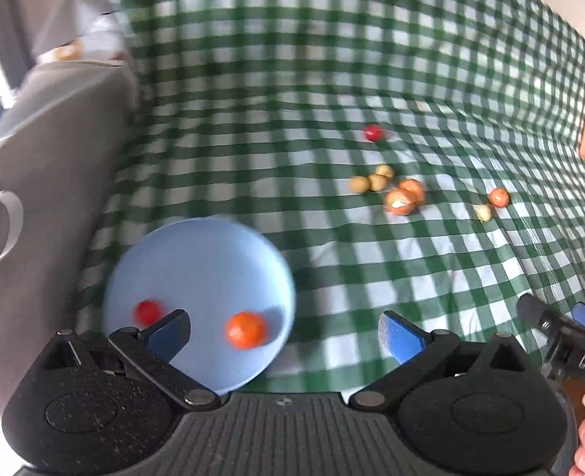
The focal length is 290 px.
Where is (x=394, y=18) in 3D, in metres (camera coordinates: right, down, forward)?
(0.213, -0.454, 0.445)

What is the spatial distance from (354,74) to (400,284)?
446 mm

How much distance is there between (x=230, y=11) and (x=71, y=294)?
1.739ft

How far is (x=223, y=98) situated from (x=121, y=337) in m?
0.531

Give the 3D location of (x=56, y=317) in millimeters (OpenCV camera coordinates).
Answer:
(-238, 79, 211)

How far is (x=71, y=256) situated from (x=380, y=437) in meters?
0.342

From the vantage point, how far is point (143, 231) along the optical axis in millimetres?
332

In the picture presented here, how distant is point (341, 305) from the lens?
307 mm

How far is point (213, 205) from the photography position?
0.368 m

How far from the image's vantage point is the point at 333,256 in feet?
1.119

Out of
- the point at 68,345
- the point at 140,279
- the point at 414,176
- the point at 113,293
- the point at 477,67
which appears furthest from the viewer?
the point at 477,67

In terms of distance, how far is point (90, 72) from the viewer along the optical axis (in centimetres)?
29.8

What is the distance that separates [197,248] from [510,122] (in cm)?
83.0

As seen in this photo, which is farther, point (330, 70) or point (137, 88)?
point (330, 70)

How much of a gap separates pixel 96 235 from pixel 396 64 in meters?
0.641

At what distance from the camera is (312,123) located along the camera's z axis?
0.481 meters

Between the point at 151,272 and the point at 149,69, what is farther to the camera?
the point at 149,69

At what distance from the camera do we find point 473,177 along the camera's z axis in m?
0.454

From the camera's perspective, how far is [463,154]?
48.6cm

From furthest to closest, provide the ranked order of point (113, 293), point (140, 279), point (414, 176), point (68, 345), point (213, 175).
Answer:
point (414, 176)
point (213, 175)
point (140, 279)
point (113, 293)
point (68, 345)

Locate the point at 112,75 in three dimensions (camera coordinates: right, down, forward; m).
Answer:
(-0.268, -0.245, 0.320)

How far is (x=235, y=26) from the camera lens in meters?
0.434

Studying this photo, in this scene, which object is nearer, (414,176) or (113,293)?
(113,293)
